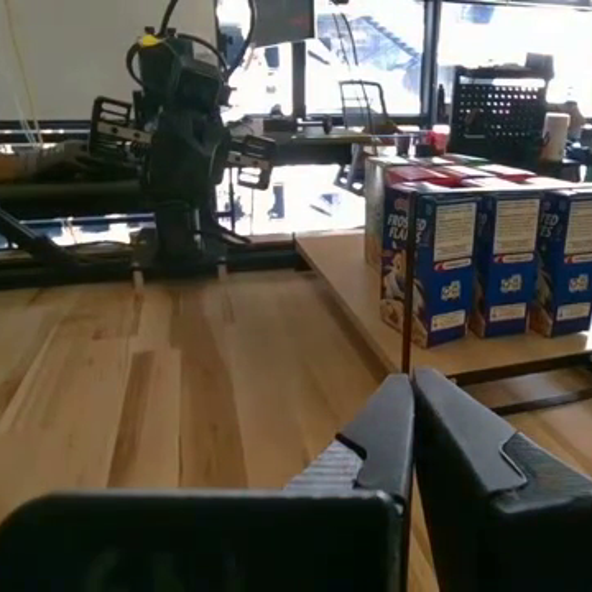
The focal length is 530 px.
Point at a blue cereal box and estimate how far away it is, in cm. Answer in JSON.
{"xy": [508, 211], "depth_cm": 41.0}
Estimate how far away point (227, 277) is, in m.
0.717
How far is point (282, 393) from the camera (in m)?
0.449
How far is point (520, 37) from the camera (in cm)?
365.7
